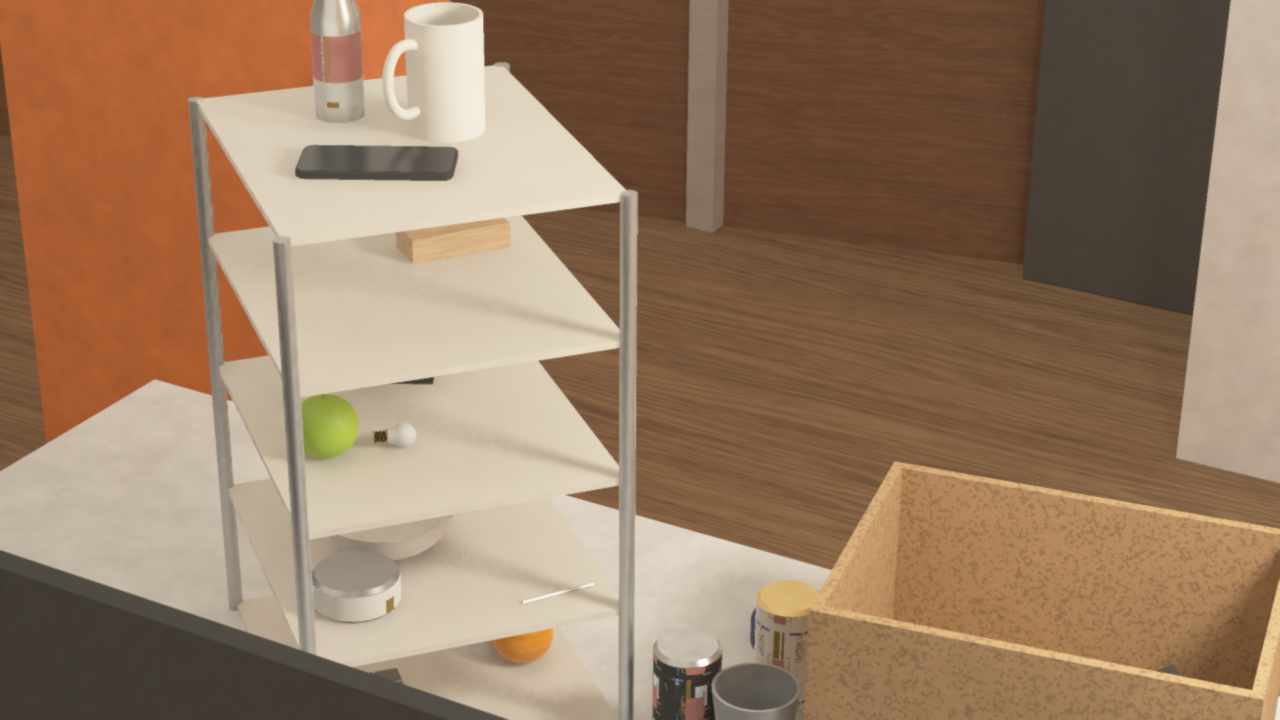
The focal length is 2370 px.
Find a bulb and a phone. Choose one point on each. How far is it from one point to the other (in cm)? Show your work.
Bulb: at (396, 435), depth ≈ 223.7 cm
Phone: at (377, 163), depth ≈ 211.4 cm
Difference across the image ≈ 24.6 cm
Depth difference = 223.7 - 211.4 = 12.3 cm
Distance = √(difference across the image² + depth difference²) = √(24.6² + 12.3²) = 27.5 cm
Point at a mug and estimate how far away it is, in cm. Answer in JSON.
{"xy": [440, 73], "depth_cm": 215.6}
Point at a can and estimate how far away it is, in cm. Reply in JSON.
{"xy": [356, 586], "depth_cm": 222.6}
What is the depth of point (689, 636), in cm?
226.6
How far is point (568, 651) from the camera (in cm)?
245.1
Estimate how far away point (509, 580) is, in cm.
230.5
